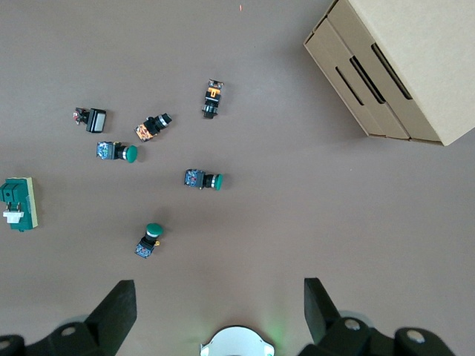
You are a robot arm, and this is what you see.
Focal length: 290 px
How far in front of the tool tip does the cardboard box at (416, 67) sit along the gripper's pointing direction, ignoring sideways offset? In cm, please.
Approximately 21.4cm.
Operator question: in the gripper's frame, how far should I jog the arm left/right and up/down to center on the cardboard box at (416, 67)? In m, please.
Right by 0.236m, then up by 0.176m.
